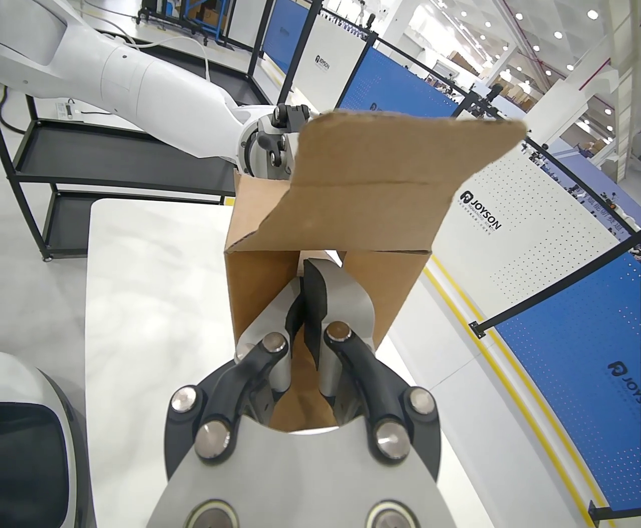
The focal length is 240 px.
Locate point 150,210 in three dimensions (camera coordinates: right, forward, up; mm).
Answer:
(-362, 529, 112)

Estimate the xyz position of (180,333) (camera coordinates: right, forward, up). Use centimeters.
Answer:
(-22.7, 40.9, -12.4)

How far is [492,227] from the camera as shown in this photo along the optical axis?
1.65 meters

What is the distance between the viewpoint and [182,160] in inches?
37.72

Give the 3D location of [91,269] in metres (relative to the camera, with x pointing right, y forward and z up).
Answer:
(-0.381, 0.402, -0.013)

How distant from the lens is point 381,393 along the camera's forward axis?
68 millimetres

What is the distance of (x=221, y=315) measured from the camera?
46.0 centimetres

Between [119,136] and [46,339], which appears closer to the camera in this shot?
[46,339]

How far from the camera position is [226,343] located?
0.43 m

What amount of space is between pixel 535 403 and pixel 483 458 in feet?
1.92

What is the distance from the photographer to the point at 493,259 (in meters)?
1.68

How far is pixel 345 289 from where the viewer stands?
0.314 feet

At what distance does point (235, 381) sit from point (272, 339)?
1.7 cm

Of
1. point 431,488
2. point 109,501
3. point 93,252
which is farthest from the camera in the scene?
point 93,252

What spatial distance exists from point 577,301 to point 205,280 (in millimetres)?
1968

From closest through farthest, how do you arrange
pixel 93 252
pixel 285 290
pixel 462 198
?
pixel 285 290, pixel 93 252, pixel 462 198

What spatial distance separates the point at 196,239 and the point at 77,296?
57.4cm

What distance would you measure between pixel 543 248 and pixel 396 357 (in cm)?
153.7

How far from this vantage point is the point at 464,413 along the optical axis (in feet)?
4.48

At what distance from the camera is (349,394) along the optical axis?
0.256 feet

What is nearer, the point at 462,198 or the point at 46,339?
the point at 46,339

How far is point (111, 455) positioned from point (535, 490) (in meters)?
2.04

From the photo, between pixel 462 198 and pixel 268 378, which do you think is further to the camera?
pixel 462 198
